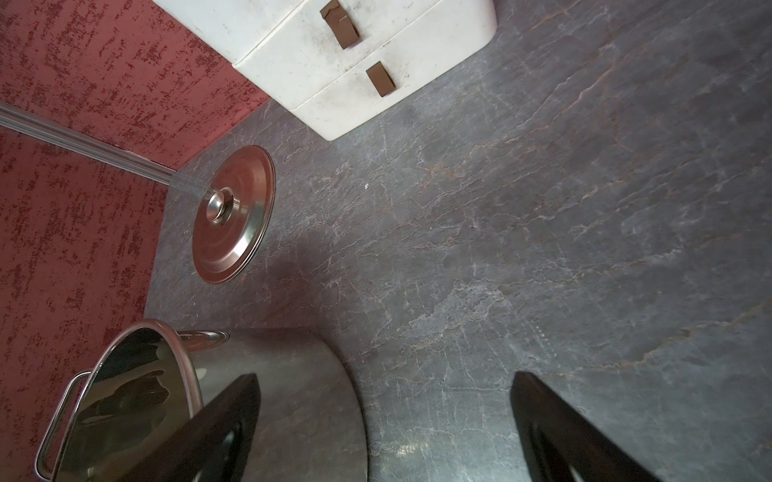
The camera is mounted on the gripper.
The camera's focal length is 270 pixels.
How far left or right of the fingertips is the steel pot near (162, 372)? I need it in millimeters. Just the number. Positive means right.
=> -256
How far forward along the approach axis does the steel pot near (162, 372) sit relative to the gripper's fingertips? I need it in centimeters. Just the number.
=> 14.9
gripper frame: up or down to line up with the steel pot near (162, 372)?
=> down
